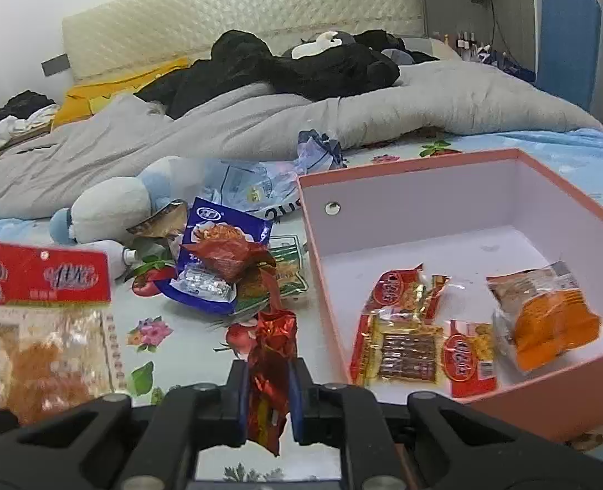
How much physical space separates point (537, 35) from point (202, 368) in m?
1.994

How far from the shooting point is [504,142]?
30.37 inches

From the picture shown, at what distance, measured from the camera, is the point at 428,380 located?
0.348 m

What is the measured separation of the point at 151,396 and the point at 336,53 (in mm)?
999

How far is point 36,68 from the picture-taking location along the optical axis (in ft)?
5.865

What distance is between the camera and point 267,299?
456 mm

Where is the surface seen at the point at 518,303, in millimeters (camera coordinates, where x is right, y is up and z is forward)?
(194, -48, 328)

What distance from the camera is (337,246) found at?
1.741 feet

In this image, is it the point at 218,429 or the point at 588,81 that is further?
the point at 588,81

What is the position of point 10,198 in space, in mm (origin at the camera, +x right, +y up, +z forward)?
(-730, 131, 849)

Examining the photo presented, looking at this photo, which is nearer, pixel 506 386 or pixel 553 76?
pixel 506 386

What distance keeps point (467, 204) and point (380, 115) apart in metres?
0.348

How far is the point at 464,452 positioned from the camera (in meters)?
0.062

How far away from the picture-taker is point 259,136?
0.765 m

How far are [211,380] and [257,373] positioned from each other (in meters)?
0.276

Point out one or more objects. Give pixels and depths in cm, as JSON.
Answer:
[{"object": "pink box", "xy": [535, 189], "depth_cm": 46.2}, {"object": "red foil snack", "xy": [271, 366], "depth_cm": 13.5}]

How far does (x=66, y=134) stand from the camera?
1.236 metres
